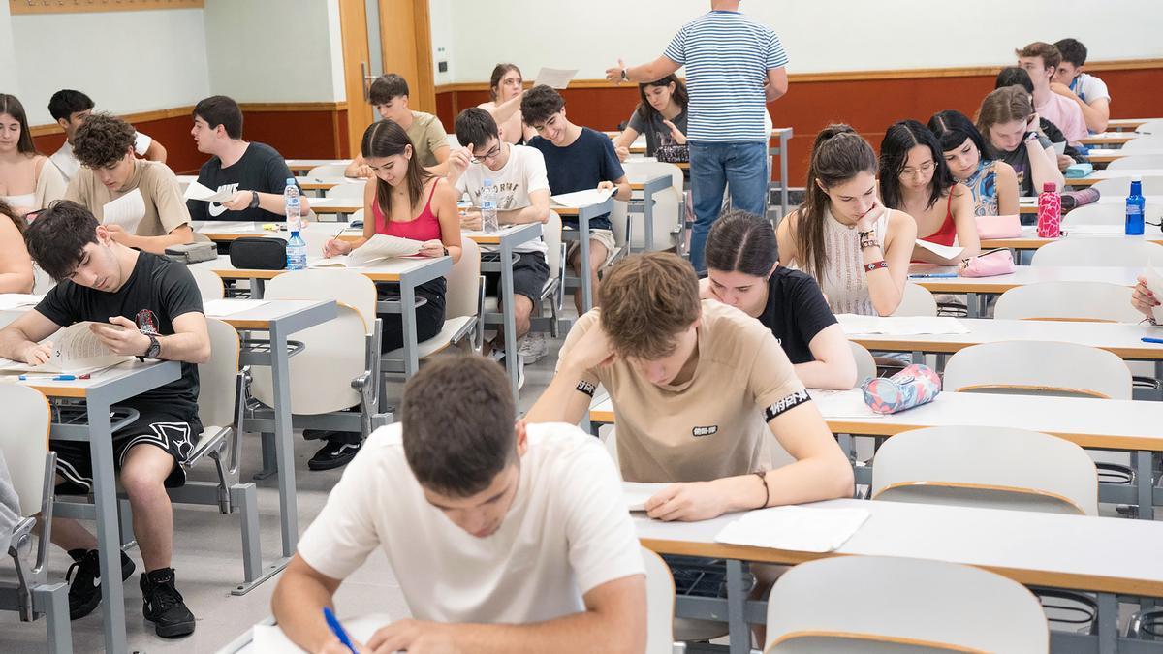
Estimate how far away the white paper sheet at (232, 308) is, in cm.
402.7
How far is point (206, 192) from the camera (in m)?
5.582
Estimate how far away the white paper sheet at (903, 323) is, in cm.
370.3
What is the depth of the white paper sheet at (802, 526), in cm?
218.9
